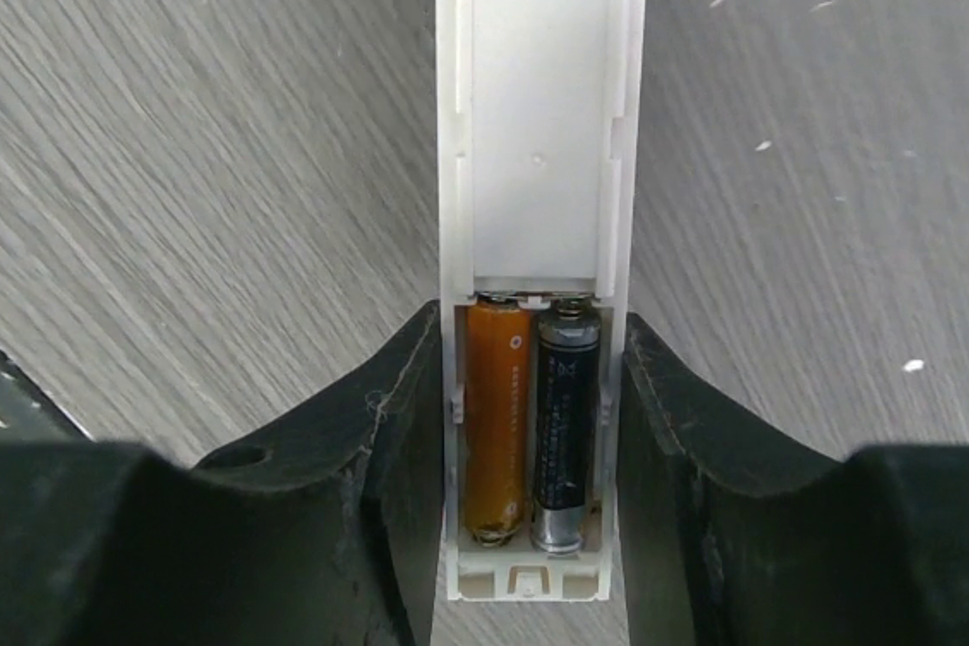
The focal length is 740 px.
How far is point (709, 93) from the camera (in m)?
0.16
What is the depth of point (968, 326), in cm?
19.7
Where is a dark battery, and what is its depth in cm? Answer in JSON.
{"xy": [566, 355], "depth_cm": 11.7}
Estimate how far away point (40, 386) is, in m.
0.17
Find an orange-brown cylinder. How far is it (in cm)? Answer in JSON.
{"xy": [496, 362], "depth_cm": 11.8}
